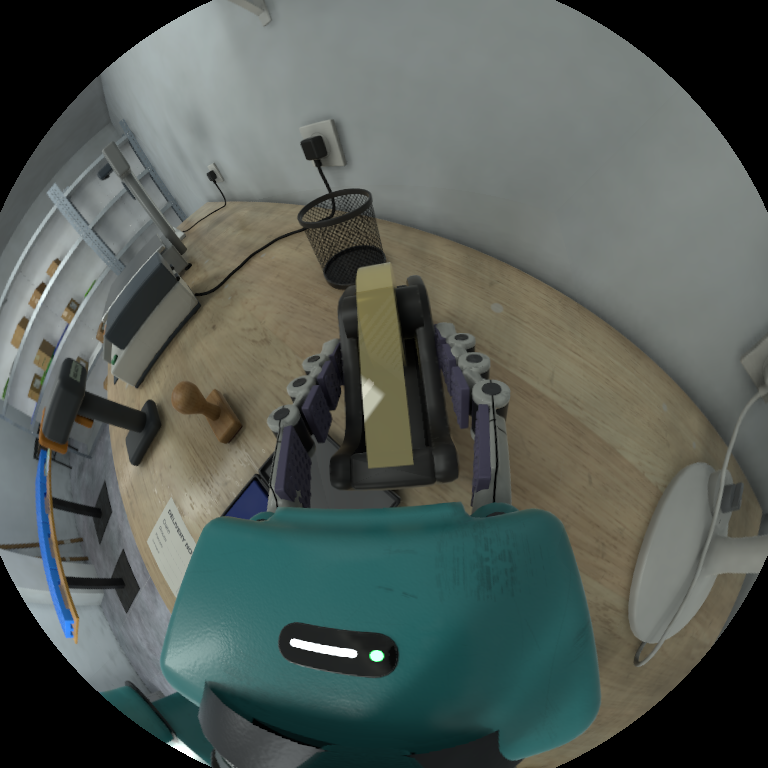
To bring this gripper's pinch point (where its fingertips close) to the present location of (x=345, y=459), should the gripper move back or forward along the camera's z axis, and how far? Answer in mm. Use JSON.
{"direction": "back", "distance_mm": 42}

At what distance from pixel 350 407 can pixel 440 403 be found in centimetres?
5.0

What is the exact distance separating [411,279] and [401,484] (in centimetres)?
12.9

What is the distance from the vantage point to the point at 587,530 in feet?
0.45

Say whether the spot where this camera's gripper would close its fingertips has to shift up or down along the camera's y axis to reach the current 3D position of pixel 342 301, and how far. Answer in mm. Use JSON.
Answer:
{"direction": "up", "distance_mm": 35}

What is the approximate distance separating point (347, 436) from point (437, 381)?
2.26 inches

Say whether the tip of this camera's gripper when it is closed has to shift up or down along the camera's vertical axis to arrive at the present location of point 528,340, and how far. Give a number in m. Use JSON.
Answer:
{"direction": "up", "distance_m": 0.028}

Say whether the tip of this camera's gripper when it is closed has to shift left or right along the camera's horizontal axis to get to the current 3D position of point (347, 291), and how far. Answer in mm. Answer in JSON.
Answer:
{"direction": "left", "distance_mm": 28}

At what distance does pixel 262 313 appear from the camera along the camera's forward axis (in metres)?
0.30

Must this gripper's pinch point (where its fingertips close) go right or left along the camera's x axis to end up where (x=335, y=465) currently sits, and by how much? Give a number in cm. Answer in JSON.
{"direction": "left", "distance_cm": 2.4}

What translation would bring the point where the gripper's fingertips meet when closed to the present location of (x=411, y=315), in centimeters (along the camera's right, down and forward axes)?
(1.2, -2.4, -1.0)

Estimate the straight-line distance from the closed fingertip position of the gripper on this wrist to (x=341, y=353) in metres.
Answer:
0.03

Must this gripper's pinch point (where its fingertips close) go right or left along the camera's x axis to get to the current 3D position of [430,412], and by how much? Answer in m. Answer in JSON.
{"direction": "right", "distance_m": 0.022}

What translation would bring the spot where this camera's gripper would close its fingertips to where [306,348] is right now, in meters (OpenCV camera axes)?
(-0.086, -0.023, 0.111)

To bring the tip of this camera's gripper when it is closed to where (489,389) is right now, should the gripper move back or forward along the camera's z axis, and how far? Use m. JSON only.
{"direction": "back", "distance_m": 0.060}

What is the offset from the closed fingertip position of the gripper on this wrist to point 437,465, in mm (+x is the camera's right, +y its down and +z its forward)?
(19, 48, -50)

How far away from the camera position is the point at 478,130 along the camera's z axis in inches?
5.72

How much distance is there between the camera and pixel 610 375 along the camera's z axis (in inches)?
7.37

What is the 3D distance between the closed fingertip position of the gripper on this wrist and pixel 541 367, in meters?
0.16

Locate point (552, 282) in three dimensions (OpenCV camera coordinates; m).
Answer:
(0.202, -0.122, 0.241)
